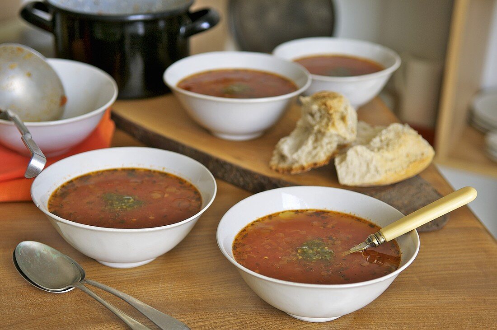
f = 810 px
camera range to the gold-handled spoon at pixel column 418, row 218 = 0.670 meters
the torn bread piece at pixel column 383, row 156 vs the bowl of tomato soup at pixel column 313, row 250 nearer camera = The bowl of tomato soup
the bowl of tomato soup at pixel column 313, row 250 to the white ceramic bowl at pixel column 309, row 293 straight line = 0.064 meters
